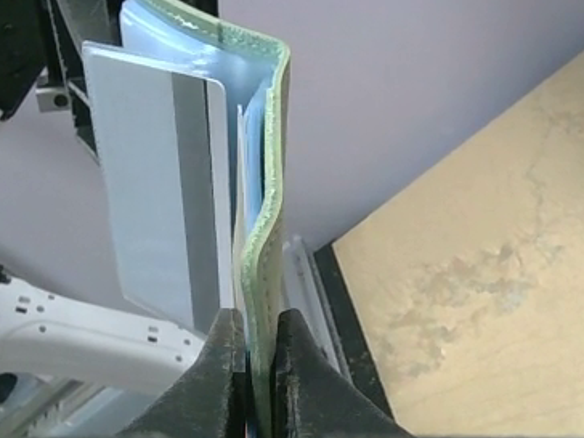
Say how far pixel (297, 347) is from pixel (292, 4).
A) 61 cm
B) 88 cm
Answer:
A
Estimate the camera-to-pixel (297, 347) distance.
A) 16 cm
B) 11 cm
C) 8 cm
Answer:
B
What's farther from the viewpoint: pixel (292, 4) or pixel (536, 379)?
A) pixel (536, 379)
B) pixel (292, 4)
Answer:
B
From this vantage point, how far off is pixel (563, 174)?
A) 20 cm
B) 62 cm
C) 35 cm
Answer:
B
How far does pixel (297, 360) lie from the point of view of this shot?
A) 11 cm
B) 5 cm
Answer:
A
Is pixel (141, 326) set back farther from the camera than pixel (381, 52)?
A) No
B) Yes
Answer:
A
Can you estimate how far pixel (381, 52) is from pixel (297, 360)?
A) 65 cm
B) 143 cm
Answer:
A
